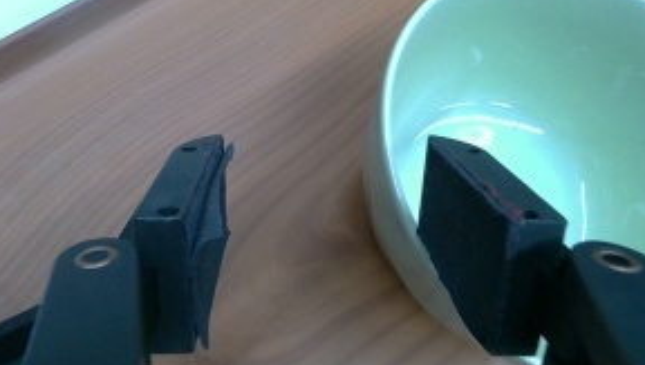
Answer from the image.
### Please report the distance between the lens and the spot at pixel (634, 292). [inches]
Approximately 2.6 in.

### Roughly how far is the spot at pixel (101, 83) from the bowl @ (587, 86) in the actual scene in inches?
Approximately 6.8 in.

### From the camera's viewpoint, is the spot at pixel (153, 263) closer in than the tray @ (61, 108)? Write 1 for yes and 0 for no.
1

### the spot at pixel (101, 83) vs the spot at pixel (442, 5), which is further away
The spot at pixel (101, 83).

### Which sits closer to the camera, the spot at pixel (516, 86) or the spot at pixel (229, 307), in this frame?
The spot at pixel (229, 307).

